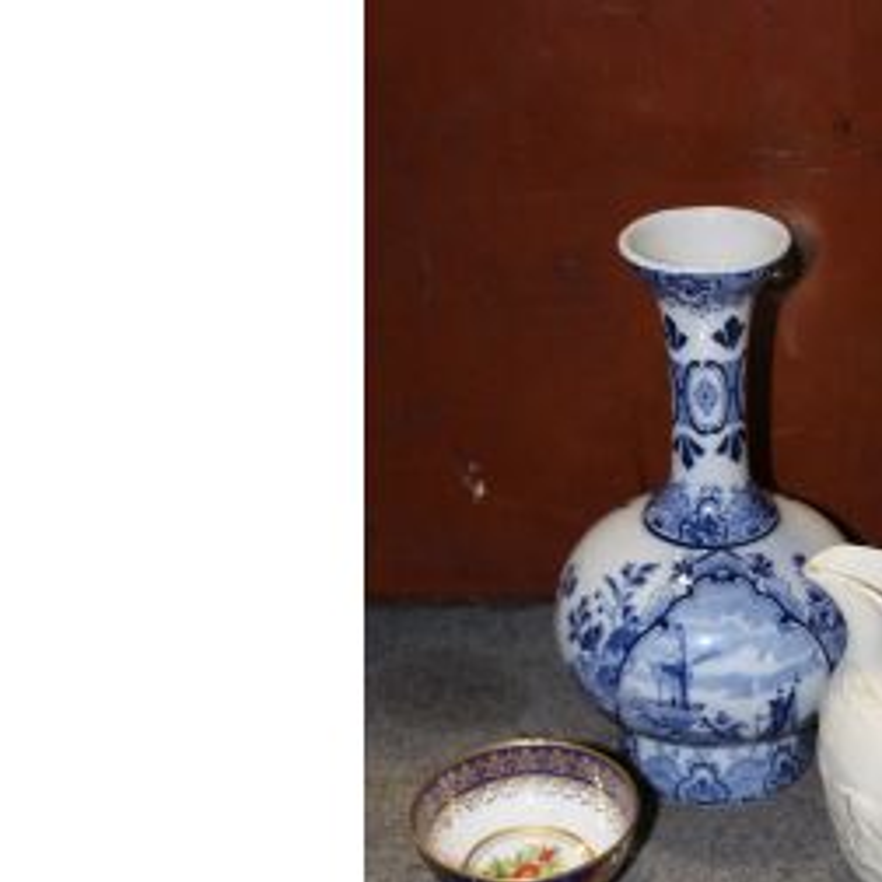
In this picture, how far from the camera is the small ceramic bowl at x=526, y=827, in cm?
about 112.5 centimetres
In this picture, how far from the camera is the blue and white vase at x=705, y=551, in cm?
about 111.0 centimetres
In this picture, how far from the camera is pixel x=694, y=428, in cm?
about 110.2 centimetres
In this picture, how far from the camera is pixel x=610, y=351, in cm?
about 121.6 centimetres
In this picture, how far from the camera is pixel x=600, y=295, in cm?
about 120.1 centimetres
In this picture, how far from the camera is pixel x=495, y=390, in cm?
about 122.6 centimetres
